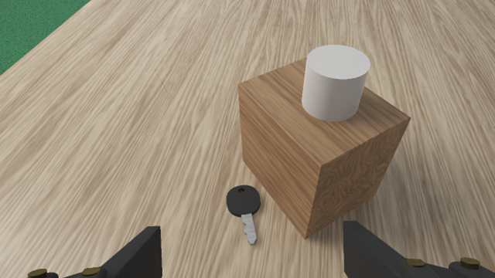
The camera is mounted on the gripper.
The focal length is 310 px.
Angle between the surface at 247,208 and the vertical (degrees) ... 90 deg
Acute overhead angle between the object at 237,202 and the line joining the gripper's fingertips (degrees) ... 81 deg
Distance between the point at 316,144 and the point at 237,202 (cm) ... 7.6 centimetres
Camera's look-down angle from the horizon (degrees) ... 47 deg
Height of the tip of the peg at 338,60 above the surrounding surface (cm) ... 2.5 centimetres
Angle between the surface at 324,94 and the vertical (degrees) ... 0 deg
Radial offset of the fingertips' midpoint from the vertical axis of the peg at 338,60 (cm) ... 7.5 centimetres
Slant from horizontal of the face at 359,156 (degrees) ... 90 deg
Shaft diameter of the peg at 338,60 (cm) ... 2.8 centimetres
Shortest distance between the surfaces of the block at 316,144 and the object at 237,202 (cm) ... 0.6 centimetres
